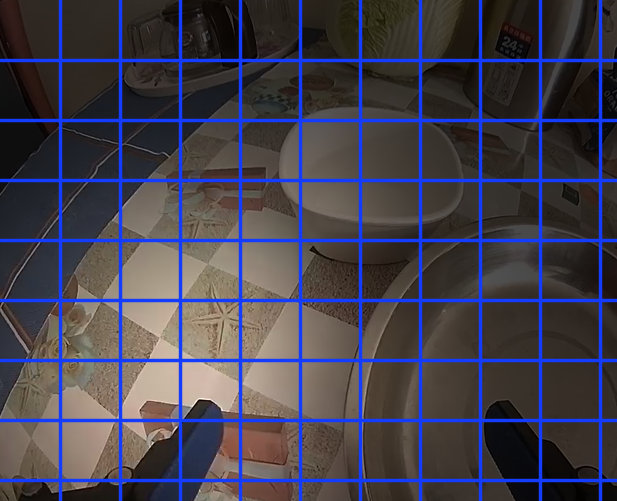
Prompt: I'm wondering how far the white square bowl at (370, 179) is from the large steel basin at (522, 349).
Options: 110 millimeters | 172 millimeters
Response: 172 millimeters

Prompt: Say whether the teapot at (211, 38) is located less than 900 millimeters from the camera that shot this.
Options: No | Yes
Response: Yes

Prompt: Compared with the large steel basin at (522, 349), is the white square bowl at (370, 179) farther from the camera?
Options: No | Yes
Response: Yes

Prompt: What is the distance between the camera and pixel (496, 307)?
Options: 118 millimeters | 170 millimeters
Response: 170 millimeters

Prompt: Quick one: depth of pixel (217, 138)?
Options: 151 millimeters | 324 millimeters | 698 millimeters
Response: 324 millimeters

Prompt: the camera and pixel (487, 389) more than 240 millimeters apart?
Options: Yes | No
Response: No

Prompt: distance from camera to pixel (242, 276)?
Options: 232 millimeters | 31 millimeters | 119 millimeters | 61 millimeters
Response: 232 millimeters

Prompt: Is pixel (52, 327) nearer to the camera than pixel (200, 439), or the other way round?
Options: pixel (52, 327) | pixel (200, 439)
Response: pixel (200, 439)

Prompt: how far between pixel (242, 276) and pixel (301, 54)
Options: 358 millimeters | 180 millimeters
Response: 358 millimeters

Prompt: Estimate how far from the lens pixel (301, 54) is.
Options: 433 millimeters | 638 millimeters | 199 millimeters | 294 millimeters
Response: 433 millimeters

